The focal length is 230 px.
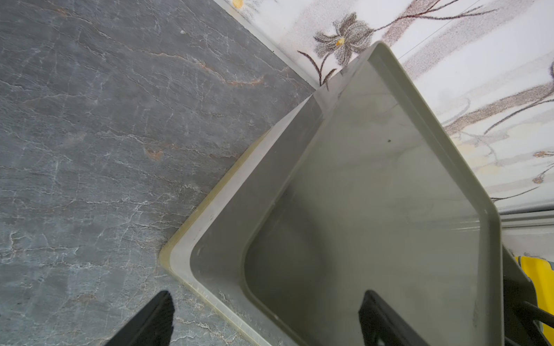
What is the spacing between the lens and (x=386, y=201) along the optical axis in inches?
6.37

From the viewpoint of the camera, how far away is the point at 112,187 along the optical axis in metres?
0.236

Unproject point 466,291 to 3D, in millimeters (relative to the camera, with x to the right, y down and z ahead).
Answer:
(138, 81, 180)

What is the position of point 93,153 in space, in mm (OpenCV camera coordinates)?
(-193, -19, 234)

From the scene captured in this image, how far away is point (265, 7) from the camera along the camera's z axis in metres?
0.404

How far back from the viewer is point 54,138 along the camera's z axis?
0.716ft

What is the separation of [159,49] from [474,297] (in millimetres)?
405

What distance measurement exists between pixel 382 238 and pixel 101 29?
360mm

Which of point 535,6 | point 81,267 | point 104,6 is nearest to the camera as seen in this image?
point 81,267

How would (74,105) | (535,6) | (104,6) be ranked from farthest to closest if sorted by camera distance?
(535,6) → (104,6) → (74,105)

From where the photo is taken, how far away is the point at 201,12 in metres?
0.354

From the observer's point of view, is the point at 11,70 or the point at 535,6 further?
the point at 535,6

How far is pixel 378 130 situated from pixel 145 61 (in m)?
0.286

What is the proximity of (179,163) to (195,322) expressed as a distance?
17.1 cm

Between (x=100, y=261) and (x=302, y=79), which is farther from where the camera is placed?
(x=302, y=79)

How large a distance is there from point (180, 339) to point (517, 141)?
2.330 ft

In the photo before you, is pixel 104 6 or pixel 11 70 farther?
pixel 104 6

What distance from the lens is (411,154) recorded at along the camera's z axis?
0.622 ft

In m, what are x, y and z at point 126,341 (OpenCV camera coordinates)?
(-0.043, 0.045, 0.065)

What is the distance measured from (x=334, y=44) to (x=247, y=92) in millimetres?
196

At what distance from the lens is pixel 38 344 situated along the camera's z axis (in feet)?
0.601

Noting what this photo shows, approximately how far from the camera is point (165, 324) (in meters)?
0.087

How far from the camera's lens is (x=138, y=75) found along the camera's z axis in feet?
0.912
